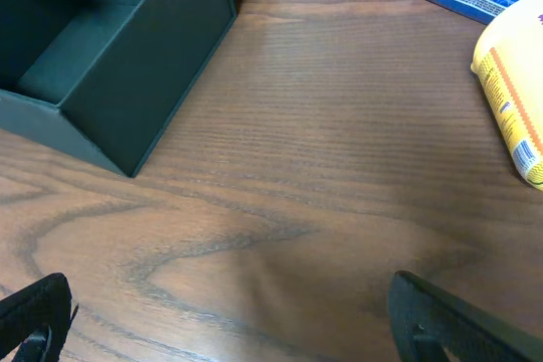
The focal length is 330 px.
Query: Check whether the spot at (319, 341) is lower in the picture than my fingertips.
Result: yes
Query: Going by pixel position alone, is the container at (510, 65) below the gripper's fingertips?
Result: no
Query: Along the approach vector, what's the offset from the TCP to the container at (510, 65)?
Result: approximately 10.0 cm
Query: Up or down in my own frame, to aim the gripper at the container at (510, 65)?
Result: up
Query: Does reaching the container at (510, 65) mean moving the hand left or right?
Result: right
